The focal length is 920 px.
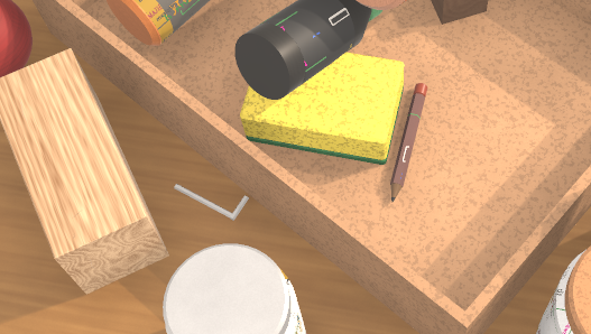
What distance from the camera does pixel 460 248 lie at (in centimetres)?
58.2

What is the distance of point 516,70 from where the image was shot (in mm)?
638

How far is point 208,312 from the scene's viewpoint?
474 millimetres

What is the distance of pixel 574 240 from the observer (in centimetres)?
58.1

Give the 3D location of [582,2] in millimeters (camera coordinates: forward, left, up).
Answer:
(638, -200, 115)

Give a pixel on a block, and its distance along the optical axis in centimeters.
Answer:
[75, 173], 56.2 centimeters

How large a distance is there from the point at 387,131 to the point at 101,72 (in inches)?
8.49

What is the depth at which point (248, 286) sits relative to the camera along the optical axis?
47.8 centimetres

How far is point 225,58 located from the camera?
664mm

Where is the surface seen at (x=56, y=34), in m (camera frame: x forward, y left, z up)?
(0.680, 0.172, 0.096)

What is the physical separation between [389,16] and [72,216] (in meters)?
0.27

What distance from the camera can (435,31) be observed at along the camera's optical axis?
659 mm

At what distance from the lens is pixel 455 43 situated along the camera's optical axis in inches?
25.71
